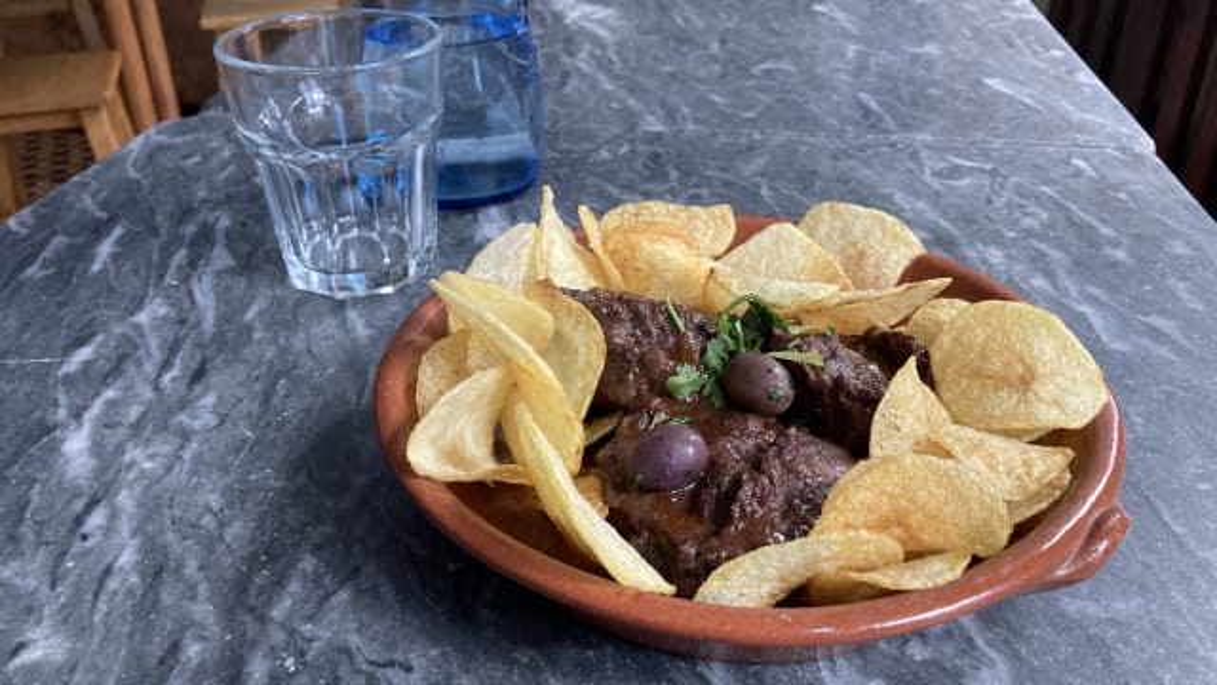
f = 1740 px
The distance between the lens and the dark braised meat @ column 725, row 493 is fifty centimetres.
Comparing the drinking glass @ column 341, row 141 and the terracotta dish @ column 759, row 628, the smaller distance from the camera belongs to the terracotta dish.
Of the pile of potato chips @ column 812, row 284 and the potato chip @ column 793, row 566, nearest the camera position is the potato chip.
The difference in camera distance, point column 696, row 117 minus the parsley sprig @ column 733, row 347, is thirty-three centimetres.
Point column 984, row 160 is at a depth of eighty-one centimetres.
